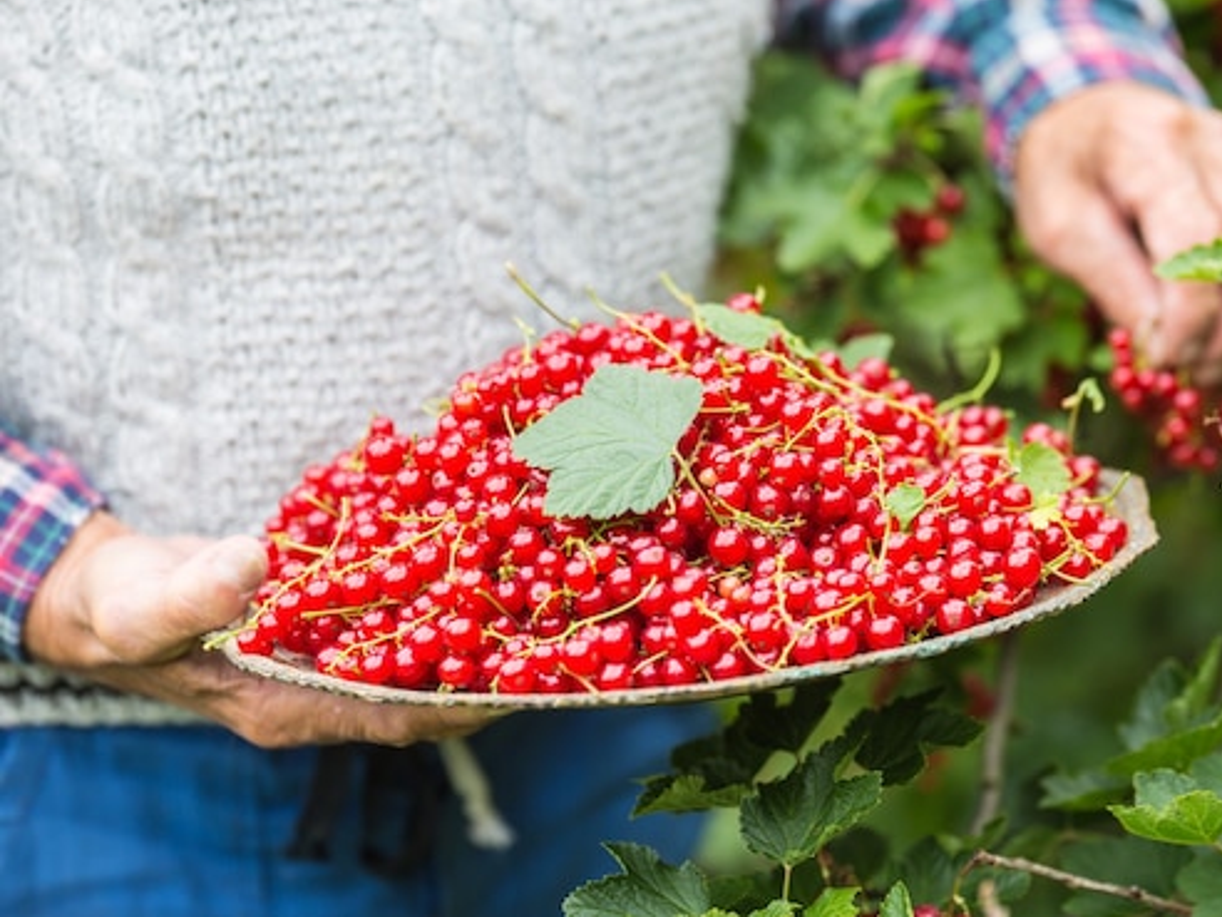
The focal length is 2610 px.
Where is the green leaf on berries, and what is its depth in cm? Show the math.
Position in the image: (612, 441)
Endpoints: (547, 488), (696, 381)
Span in the image = √((696 - 547)² + (488 - 381)²) = 183 px
True span ≈ 7.1 cm
Depth = focal length × true span / span in the image = 2610 × 7.1 / 183 = 101.3 cm
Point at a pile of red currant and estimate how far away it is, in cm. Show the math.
Position in the image: (691, 557)
Endpoints: (274, 565), (1101, 490)
Span in the image = √((1101 - 274)² + (565 - 490)²) = 830 px
True span ≈ 32.6 cm
Depth = focal length × true span / span in the image = 2610 × 32.6 / 830 = 102.5 cm
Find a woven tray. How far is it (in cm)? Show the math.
Position in the image: (758, 682)
Endpoints: (229, 659), (1153, 540)
Span in the image = √((1153 - 229)² + (659 - 540)²) = 932 px
True span ≈ 36.5 cm
Depth = focal length × true span / span in the image = 2610 × 36.5 / 932 = 102.2 cm
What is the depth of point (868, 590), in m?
0.993
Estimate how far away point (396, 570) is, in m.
1.010
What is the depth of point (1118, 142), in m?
1.346
